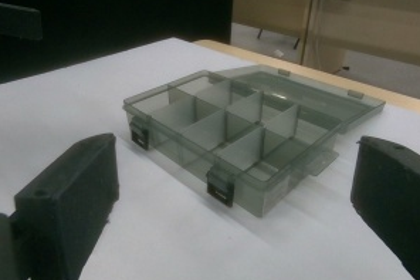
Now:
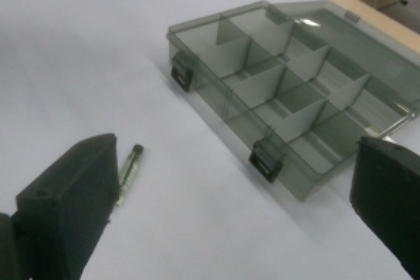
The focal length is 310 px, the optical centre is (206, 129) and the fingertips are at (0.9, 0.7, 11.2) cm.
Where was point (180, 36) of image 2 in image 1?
[136, 105]
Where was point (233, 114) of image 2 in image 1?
[190, 159]
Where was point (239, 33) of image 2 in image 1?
[185, 95]
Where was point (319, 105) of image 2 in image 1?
[259, 134]
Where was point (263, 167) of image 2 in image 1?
[220, 194]
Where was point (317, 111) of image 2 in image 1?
[260, 140]
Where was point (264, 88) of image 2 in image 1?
[213, 133]
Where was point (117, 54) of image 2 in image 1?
[81, 133]
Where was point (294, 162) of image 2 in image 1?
[244, 180]
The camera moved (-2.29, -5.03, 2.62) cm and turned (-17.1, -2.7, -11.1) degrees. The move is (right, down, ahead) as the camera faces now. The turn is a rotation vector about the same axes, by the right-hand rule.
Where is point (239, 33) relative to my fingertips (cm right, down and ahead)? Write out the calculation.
Same point in image 1: (185, 95)
Lens distortion: small
Corrected for the turn = (185, 95) rotated by (17.1, 2.7, 11.1) degrees = (216, -7)
Shift in y = -7 - 33 = -40 px
Pixels from centre = -7 - 129 = -136 px
Depth = (focal length · move down - pixels from centre · move ahead) / shift = (310 · (-5.03) - (-136) · 2.62) / (-40) = (-1559.3 - (-356.32)) / (-40) = -1202.98 / (-40) = 30.1 cm
Right of the camera = (x - centre x) · depth / focal length = (239 - 206) · 30.1 / 310 = 3.2 cm
Down from the camera = (y - centre y) · depth / focal length = (33 - 129) · 30.1 / 310 = -9.3 cm
From the fingertips = (right, down, depth) - fingertips = (3.2, -9.3, 30.1) - (0.9, 0.7, 11.2) = (2.3, -10.0, 18.9) cm
If I closed now, would that point be between the fingertips? no
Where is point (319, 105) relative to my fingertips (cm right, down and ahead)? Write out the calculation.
Same point in image 1: (259, 134)
Lens distortion: small
Corrected for the turn = (259, 134) rotated by (17.1, 2.7, 11.1) degrees = (284, 52)
Shift in y = 52 - 105 = -53 px
Pixels from centre = 52 - 129 = -77 px
Depth = (focal length · move down - pixels from centre · move ahead) / shift = (310 · (-5.03) - (-77) · 2.62) / (-53) = (-1559.3 - (-201.74)) / (-53) = -1357.56 / (-53) = 25.6 cm
Right of the camera = (x - centre x) · depth / focal length = (319 - 206) · 25.6 / 310 = 9.3 cm
Down from the camera = (y - centre y) · depth / focal length = (105 - 129) · 25.6 / 310 = -2.0 cm
From the fingertips = (right, down, depth) - fingertips = (9.3, -2.0, 25.6) - (0.9, 0.7, 11.2) = (8.4, -2.7, 14.4) cm
If I closed now, would that point be between the fingertips? no
